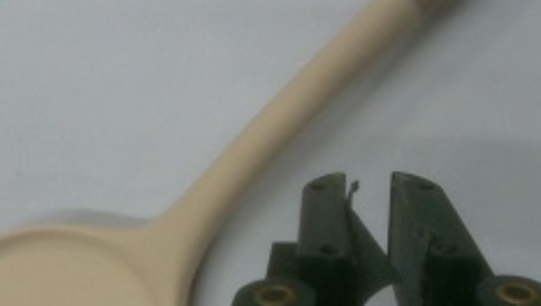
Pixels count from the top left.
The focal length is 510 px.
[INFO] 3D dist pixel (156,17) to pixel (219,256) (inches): 3.8
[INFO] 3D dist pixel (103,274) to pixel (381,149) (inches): 3.9
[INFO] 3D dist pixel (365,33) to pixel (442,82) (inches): 1.1
